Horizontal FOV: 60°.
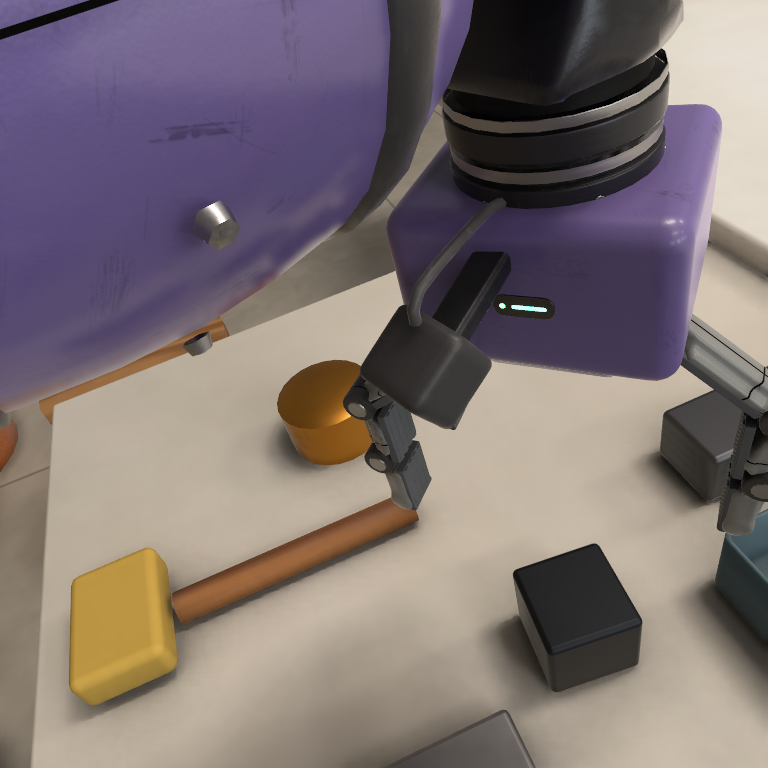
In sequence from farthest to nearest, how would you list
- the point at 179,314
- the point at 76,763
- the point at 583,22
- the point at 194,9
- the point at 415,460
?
1. the point at 76,763
2. the point at 415,460
3. the point at 583,22
4. the point at 179,314
5. the point at 194,9

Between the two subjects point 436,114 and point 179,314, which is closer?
point 179,314

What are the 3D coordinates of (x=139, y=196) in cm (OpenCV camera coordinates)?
(-2.7, -2.1, 7.3)

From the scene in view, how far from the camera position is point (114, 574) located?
517 mm

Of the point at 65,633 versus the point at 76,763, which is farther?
the point at 65,633

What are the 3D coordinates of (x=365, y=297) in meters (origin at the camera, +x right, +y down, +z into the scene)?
(-0.022, -0.104, 0.793)

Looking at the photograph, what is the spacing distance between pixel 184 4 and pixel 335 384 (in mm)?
542

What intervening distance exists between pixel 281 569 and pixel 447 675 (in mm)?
150

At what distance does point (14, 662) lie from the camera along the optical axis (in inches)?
58.13

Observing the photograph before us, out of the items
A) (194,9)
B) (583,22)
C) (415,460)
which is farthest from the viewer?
(415,460)

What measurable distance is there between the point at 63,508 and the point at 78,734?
0.768 ft

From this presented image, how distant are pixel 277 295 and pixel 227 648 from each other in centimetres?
192.9

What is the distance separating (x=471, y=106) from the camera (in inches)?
7.15

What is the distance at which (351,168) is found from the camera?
0.099m

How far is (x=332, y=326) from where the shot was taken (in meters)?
0.765

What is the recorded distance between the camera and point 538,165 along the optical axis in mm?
177

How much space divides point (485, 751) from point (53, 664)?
0.347 meters

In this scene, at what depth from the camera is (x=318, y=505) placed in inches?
22.75

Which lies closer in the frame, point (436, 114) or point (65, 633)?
point (65, 633)

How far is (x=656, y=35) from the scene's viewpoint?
16.3cm

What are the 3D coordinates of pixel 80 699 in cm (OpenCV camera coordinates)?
(-22.7, 23.6, 49.4)

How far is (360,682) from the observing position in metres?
0.457

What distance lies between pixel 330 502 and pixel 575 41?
472 mm
